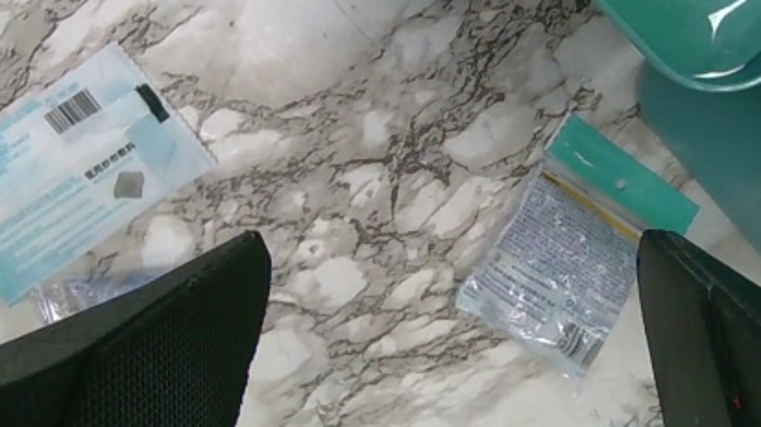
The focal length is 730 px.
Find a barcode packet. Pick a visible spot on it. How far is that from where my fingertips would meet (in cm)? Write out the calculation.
Where the fingertips would meet: at (453, 247), depth ≈ 14.9 cm
Barcode packet: at (95, 148), depth ≈ 27.9 cm
Ahead = object depth - fingertip depth = 27.9 - 14.9 = 13.0 cm
Right of the fingertips ≈ -14.6 cm
Down from the fingertips ≈ -2.2 cm
Total distance = sqrt(ahead^2 + right^2 + down^2) = sqrt(13.0^2 + (-14.6)^2 + (-2.2)^2) = 19.7 cm
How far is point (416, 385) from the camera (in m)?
0.33
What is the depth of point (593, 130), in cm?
31.1
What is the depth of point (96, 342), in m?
0.09
